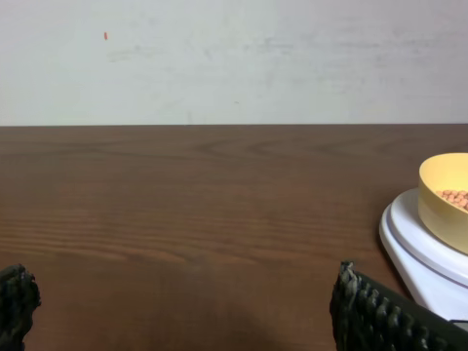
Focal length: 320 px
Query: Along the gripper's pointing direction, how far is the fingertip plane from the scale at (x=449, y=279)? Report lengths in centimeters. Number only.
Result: 12.2
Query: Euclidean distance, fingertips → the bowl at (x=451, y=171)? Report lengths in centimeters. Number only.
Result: 34.2
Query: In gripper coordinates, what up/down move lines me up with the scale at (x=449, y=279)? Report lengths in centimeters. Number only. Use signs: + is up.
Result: -11.6
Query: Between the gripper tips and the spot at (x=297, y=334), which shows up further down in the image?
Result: the spot at (x=297, y=334)
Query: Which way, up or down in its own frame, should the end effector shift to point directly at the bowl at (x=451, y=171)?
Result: down
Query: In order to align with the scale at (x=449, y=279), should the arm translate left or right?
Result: right
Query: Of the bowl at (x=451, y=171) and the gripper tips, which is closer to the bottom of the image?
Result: the gripper tips
